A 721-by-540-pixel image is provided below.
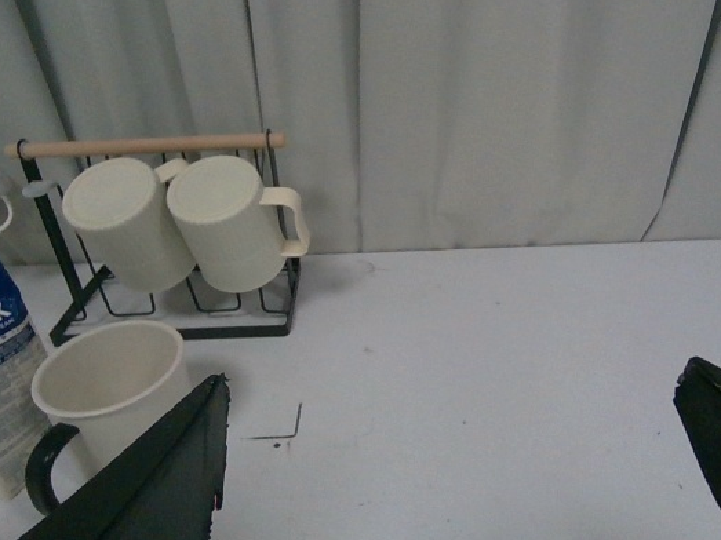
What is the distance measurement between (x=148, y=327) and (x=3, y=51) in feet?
0.989

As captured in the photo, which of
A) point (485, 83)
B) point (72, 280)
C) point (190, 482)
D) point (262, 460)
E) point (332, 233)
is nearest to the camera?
point (190, 482)

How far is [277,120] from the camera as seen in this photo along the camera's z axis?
1.744 feet

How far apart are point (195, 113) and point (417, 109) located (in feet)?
0.696

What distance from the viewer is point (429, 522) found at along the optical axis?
0.358 m

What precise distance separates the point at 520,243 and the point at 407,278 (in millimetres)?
150

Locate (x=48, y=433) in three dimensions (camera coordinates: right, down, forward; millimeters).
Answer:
(-187, 98, 338)

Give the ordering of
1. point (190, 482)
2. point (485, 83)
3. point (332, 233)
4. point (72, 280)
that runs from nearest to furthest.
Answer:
1. point (190, 482)
2. point (485, 83)
3. point (72, 280)
4. point (332, 233)

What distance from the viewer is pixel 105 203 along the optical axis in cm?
43.0

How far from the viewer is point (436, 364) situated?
48.5 cm

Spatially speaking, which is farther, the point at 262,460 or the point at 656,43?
the point at 656,43

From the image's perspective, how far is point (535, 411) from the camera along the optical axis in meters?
0.433

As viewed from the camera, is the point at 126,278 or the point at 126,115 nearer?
the point at 126,278

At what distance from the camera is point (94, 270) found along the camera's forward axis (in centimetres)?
57.6

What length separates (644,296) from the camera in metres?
0.552

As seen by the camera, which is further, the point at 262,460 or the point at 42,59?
the point at 42,59

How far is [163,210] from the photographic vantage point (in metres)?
0.442

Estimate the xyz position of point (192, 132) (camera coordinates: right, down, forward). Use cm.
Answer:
(-16.6, -13.6, 54.6)

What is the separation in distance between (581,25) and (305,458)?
441 mm

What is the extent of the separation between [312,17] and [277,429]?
34.9cm

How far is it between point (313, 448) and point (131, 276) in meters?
0.213

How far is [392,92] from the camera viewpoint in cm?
51.6

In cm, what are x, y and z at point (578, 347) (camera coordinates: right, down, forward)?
(19.9, 7.1, 49.3)
